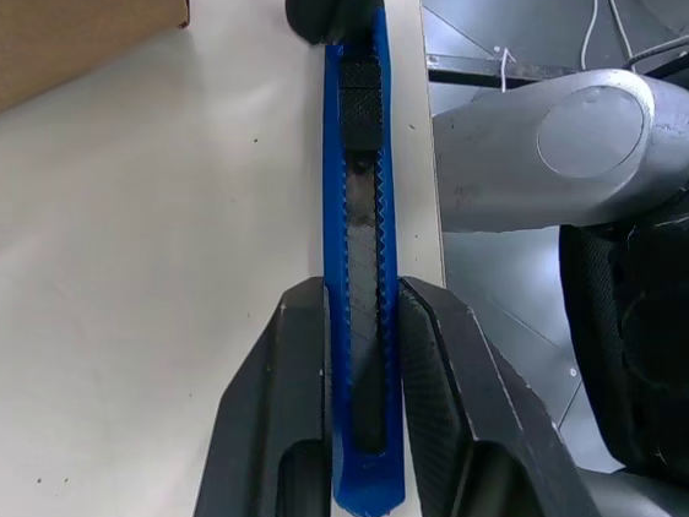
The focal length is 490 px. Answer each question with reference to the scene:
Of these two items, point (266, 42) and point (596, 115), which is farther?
point (596, 115)

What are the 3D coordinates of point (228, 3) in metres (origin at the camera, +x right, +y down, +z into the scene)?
(-0.029, -0.064, 0.119)

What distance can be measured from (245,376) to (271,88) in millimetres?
76

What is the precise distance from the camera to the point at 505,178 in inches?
11.28

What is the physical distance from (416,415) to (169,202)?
7.0cm

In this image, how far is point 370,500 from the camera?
0.09m

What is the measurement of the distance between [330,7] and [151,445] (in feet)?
0.34

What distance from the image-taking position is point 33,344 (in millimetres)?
99

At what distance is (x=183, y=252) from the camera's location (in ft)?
0.35

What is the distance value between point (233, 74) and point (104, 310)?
0.06 metres

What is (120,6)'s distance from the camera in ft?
0.30

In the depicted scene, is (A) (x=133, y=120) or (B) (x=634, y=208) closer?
(A) (x=133, y=120)

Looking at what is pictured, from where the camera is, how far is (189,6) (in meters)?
0.11

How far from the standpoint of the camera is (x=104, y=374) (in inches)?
3.93

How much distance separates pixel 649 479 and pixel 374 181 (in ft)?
0.82

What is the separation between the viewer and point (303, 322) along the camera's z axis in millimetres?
75

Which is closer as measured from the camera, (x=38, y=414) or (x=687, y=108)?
(x=38, y=414)

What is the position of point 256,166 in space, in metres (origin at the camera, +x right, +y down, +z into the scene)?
(-0.021, -0.022, 0.113)

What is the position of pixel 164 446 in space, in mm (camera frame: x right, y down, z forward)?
(-38, 40, 99)

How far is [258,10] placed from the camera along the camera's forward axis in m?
0.12

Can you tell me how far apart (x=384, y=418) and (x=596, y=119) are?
224 millimetres
